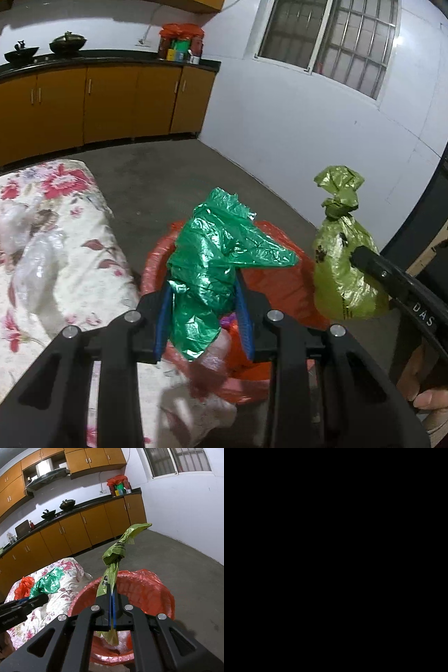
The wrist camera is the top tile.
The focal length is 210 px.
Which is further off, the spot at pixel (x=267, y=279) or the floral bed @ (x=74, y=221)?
That would be the spot at pixel (x=267, y=279).
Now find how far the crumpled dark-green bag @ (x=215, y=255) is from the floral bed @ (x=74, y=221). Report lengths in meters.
Somewhere around 0.274 m.
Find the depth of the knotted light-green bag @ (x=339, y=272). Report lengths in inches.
Its depth is about 6.4 in.
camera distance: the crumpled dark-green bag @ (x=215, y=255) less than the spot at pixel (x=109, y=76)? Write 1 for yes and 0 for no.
1
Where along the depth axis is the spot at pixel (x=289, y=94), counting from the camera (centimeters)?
It's about 126.0 cm away.
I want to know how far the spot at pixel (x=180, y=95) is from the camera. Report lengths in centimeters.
That's 159.1 cm.
